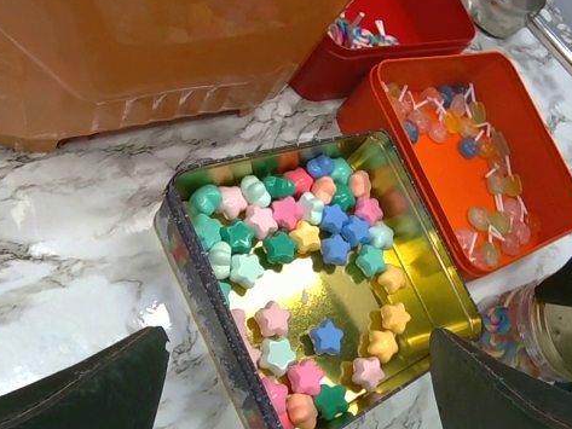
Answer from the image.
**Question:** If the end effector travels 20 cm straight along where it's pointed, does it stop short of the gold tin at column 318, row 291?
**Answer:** Nope

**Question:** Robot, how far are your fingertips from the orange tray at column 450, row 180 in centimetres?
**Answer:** About 34.2 cm

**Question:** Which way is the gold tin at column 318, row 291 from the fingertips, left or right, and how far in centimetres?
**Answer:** 0.9 cm right

